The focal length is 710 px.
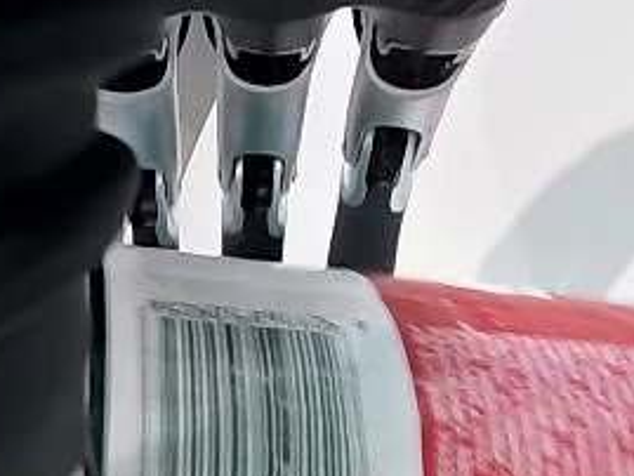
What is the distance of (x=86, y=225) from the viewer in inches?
2.36

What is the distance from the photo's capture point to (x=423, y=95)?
0.395ft

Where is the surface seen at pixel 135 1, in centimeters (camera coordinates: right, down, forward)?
(-1.4, -1.9, 5.5)

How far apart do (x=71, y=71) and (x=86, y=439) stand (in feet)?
0.132

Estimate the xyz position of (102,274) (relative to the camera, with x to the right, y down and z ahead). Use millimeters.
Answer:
(-26, 4, 83)

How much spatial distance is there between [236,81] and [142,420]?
2.37 inches

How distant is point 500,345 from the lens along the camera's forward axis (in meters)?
0.099

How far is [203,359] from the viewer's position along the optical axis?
0.274 ft

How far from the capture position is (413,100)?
12.3 centimetres

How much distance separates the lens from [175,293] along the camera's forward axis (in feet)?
0.286

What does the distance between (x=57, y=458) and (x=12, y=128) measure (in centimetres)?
3.4

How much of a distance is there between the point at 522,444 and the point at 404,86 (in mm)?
57

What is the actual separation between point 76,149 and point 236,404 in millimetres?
38

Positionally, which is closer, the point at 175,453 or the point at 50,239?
the point at 50,239

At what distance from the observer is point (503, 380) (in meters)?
0.095

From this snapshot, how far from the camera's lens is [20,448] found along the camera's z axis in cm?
6.1

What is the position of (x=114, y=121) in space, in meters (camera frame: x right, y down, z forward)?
(-0.031, -0.018, 0.107)

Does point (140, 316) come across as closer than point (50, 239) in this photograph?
No

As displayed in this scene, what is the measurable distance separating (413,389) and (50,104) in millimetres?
58

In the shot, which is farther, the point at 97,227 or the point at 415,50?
the point at 415,50

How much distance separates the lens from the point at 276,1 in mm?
76
